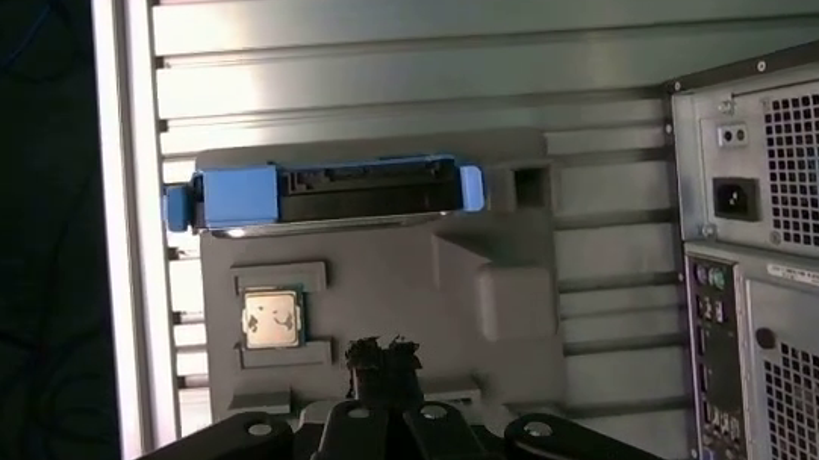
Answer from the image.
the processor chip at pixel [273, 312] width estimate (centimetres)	3.3
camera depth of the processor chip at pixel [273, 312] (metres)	0.349
